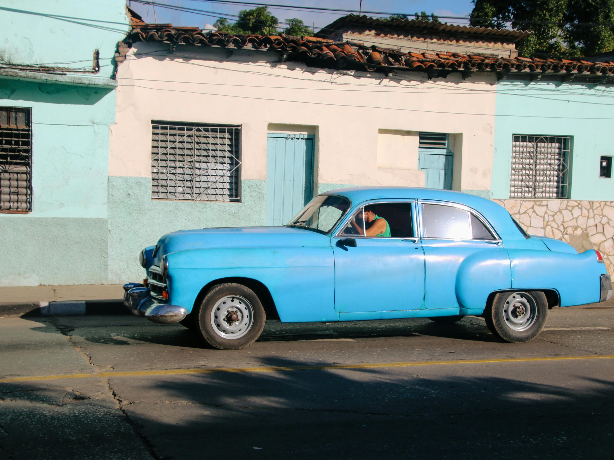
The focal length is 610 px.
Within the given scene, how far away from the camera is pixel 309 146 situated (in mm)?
12219

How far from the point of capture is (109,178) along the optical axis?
10.8 meters

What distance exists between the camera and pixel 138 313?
20.4ft

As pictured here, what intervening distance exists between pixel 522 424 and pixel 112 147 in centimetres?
856

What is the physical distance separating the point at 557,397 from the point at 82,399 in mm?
3834

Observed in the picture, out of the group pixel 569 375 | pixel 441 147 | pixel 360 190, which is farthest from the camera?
pixel 441 147

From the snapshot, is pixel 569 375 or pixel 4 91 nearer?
pixel 569 375

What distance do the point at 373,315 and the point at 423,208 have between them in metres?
1.38

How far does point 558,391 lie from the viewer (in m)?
5.27

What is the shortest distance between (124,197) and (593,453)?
29.0ft

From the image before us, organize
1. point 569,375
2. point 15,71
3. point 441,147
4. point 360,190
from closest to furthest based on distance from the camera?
point 569,375, point 360,190, point 15,71, point 441,147

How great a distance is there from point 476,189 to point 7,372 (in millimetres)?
10041

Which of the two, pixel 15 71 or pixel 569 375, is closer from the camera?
pixel 569 375

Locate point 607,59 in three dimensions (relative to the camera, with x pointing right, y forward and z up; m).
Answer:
(9.95, 20.32, 5.67)

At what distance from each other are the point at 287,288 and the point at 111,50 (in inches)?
260

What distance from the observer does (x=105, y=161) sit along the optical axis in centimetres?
1075

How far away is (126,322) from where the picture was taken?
8.19 meters

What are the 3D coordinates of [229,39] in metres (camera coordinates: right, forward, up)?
(-1.39, 11.08, 3.44)

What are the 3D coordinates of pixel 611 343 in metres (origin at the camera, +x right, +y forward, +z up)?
(3.63, 7.31, -1.36)

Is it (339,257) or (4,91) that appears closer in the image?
(339,257)

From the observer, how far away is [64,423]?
13.7 ft

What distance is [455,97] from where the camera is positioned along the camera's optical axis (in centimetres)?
1291

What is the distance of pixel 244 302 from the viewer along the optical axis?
6.28 metres
